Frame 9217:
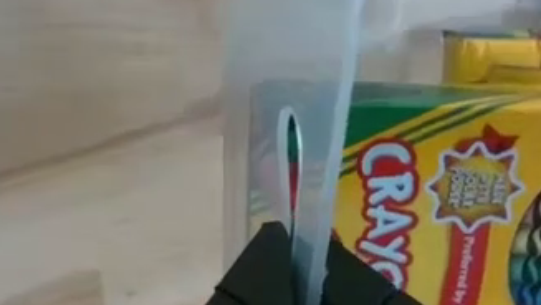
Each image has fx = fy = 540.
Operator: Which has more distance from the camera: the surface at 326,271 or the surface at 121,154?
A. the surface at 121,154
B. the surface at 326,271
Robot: A. the surface at 121,154
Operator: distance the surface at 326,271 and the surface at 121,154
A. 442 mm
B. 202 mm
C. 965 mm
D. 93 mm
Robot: B. 202 mm
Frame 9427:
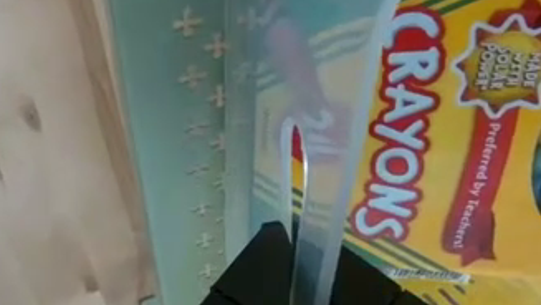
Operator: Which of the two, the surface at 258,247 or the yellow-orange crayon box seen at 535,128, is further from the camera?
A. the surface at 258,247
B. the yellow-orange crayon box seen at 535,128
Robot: B. the yellow-orange crayon box seen at 535,128
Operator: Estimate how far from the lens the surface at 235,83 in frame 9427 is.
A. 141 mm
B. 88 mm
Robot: A. 141 mm
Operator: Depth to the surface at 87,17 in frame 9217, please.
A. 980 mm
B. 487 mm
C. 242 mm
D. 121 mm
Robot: C. 242 mm
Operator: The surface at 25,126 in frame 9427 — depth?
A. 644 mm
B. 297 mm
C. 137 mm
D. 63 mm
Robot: B. 297 mm
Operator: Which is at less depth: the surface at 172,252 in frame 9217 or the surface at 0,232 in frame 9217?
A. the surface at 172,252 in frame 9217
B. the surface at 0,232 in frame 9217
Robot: B. the surface at 0,232 in frame 9217
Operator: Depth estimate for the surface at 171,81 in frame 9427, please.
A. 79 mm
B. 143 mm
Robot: B. 143 mm
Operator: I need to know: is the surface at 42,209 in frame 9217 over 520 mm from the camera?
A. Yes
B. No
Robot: B. No
